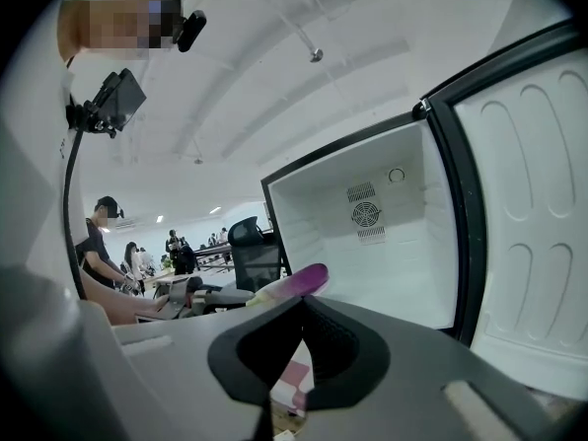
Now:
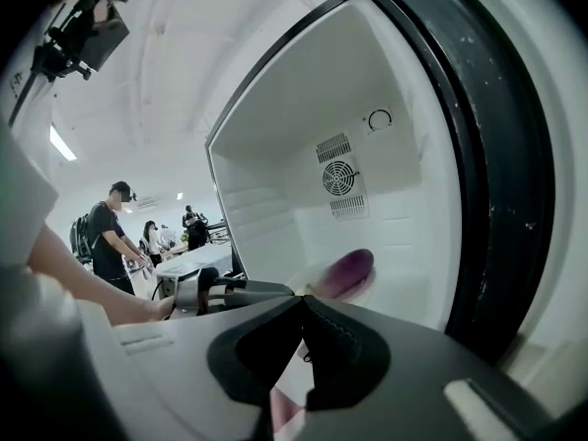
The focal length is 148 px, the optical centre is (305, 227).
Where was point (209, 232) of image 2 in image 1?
[197, 259]
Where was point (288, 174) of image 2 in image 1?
[320, 209]
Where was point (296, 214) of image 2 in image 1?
[325, 242]
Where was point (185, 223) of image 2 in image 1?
[168, 247]
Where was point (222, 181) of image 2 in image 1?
[281, 216]
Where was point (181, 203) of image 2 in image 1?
[160, 227]
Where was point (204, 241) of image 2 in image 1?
[192, 268]
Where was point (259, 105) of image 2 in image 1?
[332, 163]
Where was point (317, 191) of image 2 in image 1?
[346, 224]
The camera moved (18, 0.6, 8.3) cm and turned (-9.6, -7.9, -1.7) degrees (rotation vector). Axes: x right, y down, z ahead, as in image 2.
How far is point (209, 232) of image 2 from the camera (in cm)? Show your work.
Same point in image 1: (197, 259)
Lens distortion: too large to triangulate
Estimated depth: about 246.0 cm
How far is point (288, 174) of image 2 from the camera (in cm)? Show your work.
Same point in image 1: (320, 209)
Lens distortion: small
Without the rotation = (320, 209) rotated by (9.6, 7.9, 1.7) degrees = (343, 183)
Parallax in x = 343 - 288 = 55 px
Pixels from centre = 343 - 305 = 38 px
Depth = (focal length * move right - pixels from centre * move ahead) / parallax = (148 * 18 - 38 * 8.3) / 55 = (2664 - 315.4) / 55 = 2348.6 / 55 = 42.7 cm
